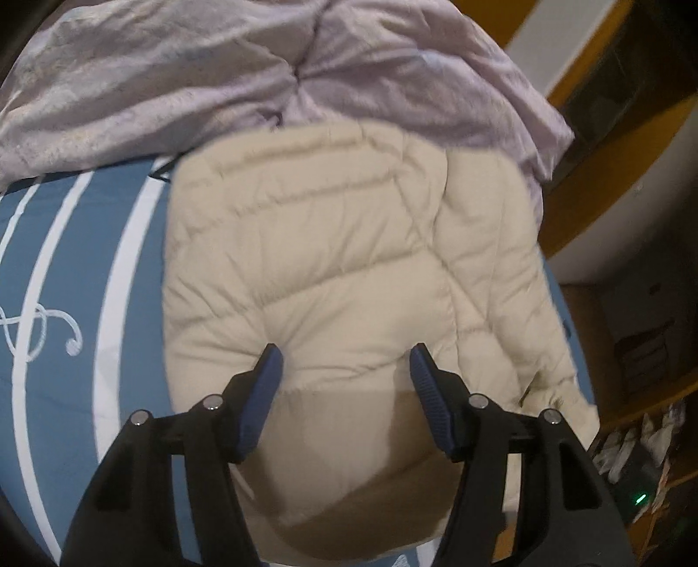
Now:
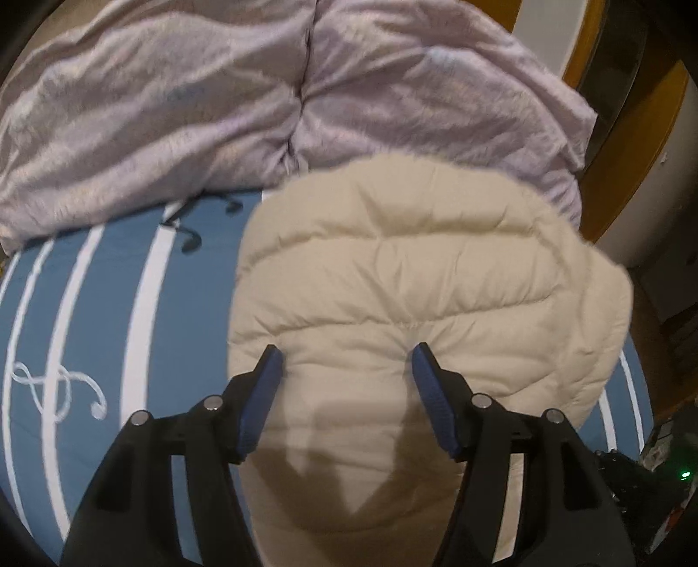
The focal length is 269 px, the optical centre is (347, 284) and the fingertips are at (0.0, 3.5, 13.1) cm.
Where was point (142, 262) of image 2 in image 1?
[128, 209]
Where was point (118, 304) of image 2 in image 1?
[102, 246]
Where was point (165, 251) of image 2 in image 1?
[151, 201]
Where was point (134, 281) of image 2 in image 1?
[119, 226]
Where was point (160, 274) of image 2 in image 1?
[145, 222]
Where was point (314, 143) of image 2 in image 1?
[302, 119]
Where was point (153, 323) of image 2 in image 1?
[134, 265]
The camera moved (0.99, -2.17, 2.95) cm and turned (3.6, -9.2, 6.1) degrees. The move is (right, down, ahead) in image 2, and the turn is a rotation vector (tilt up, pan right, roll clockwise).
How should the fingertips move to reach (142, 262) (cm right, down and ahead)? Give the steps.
In image 1: (128, 209)
Lens distortion: too large to triangulate
Depth by eye: about 22.9 cm
Right of the camera: about -22.4 cm
Down from the camera: about -2.4 cm
From the fingertips = (right, down, depth) - fingertips = (-22.4, -2.4, 22.9) - (0.0, 3.5, 13.1) = (-22.4, -5.9, 9.8) cm
If I closed now, would that point be between the fingertips? no
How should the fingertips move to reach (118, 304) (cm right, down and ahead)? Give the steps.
In image 1: (102, 246)
Lens distortion: too large to triangulate
Depth by eye: about 19.6 cm
Right of the camera: about -23.0 cm
Down from the camera: about 2.0 cm
From the fingertips = (right, down, depth) - fingertips = (-23.0, 2.0, 19.6) - (0.0, 3.5, 13.1) = (-23.0, -1.5, 6.5) cm
If I closed now, would that point be between the fingertips? no
